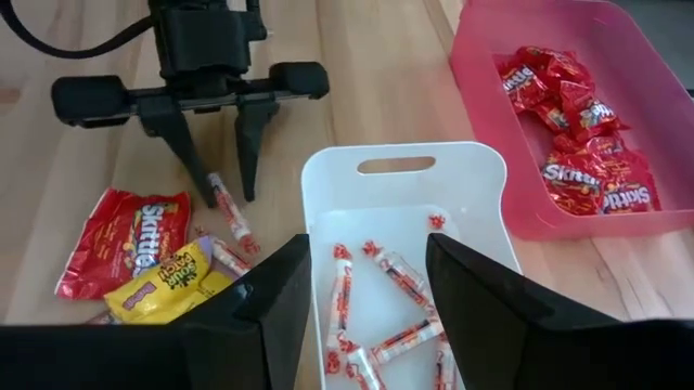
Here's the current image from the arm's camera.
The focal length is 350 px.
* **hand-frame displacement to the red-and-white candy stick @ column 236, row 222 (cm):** 9.6 left / 6.3 down / 15.5 forward
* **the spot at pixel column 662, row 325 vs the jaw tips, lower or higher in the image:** lower
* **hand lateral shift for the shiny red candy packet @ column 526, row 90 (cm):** 17.9 right
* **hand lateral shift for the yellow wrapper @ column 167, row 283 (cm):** 12.5 left
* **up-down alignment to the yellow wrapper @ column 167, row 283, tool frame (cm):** 7.8 down
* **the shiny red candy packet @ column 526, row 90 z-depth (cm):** 36.7
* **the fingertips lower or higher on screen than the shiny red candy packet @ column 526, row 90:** lower
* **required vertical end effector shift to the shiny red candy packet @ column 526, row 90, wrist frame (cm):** 2.7 up
